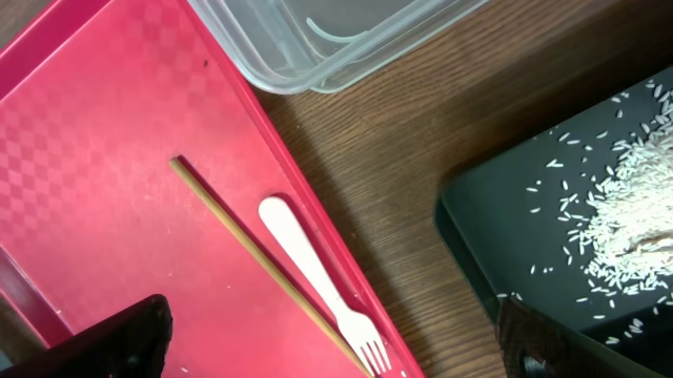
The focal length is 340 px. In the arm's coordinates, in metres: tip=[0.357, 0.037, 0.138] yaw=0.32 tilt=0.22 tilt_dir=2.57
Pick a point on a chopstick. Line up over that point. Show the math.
Chopstick: at (179, 167)
Going straight down, the gripper lands at: (364, 184)
Offset right in the image ≈ -0.135 m
Offset up in the image ≈ 0.008 m
Image right, in the arm's axes = (cos(yaw), sin(yaw)) = (cos(0.32), sin(0.32)) = (0.949, 0.315)
Image up, in the arm's axes = (-sin(yaw), cos(yaw)) = (-0.315, 0.949)
Move = offset right × image right + offset up × image up = -0.135 × (0.949, 0.315) + 0.008 × (-0.315, 0.949) = (-0.131, -0.035) m
Goal = tip + move = (0.357, 0.037) + (-0.131, -0.035) = (0.226, 0.002) m
Length of the move = √((-0.131)² + (-0.035)²) = 0.136 m
Lined up before the move (within 0.02 m)? 0.136 ≥ 0.02, so no
